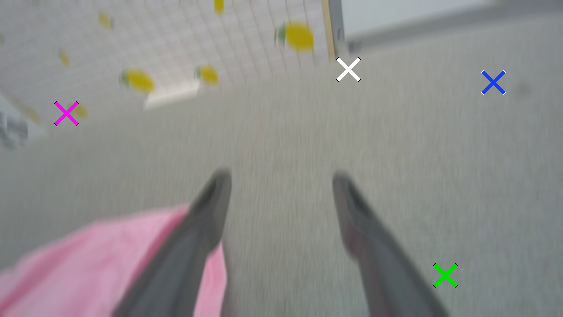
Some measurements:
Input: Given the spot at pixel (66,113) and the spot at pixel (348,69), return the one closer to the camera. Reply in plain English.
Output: The nearer one is the spot at pixel (348,69).
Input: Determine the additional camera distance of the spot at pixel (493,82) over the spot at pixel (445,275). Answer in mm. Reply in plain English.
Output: Close to 90 millimeters.
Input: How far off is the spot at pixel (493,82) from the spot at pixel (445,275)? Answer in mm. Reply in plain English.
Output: It comes to 192 millimeters.
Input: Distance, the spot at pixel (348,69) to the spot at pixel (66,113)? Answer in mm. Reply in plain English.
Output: approx 1175 millimeters
